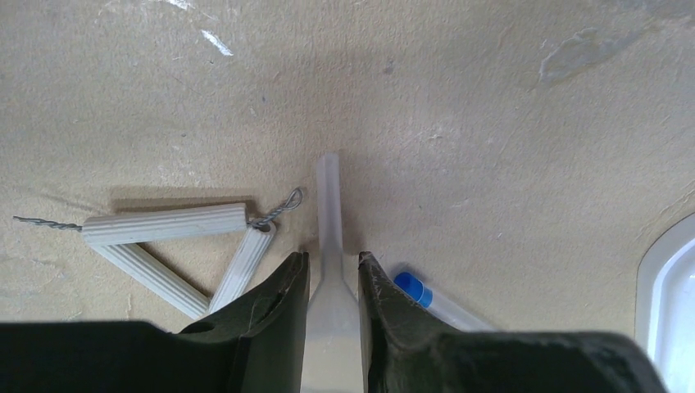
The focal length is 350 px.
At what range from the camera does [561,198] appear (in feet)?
0.488

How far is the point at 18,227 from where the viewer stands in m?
0.135

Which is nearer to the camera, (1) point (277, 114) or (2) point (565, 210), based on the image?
(1) point (277, 114)

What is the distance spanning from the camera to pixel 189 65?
10.8 centimetres

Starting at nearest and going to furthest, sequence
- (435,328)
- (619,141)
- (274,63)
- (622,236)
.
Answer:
(435,328) → (274,63) → (619,141) → (622,236)

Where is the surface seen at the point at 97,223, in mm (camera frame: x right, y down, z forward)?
(-94, 9, 128)

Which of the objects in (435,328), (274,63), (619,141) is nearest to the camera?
(435,328)

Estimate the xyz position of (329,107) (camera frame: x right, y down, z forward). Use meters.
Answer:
(-0.008, -0.031, 0.119)

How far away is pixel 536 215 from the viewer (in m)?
0.153

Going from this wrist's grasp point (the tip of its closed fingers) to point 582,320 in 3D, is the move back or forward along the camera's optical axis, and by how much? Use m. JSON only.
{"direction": "forward", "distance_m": 0.051}

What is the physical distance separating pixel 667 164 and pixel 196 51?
0.603ft

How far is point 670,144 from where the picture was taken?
0.453 feet

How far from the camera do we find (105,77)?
0.108m

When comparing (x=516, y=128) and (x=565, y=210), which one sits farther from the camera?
(x=565, y=210)

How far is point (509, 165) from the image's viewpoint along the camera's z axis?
138 millimetres

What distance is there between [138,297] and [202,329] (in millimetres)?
116

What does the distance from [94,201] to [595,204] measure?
20.4cm

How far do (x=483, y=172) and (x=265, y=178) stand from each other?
8.4 cm

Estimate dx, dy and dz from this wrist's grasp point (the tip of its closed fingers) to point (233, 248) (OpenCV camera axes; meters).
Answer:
(-0.043, -0.004, 0.001)

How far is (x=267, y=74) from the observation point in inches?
4.39

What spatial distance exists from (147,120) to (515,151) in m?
0.132

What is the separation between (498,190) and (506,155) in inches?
0.63

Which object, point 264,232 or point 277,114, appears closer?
point 277,114

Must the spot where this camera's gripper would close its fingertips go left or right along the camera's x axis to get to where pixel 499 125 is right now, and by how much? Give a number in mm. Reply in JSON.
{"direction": "right", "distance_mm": 61}

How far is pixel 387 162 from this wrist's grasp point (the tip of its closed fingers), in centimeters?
4.7

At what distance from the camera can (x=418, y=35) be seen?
109 millimetres

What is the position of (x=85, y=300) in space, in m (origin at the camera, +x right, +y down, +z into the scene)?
(-0.122, 0.046, 0.159)
